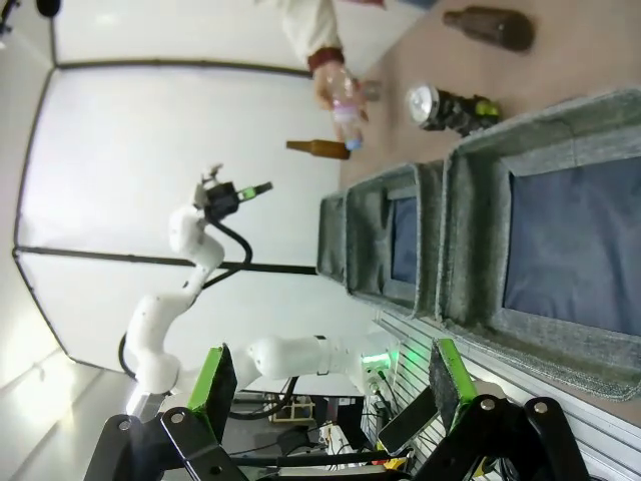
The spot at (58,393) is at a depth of 71.8 in.
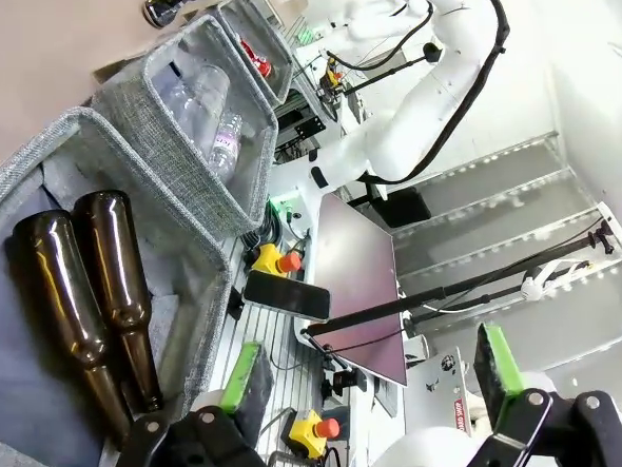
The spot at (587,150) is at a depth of 107.9 in.
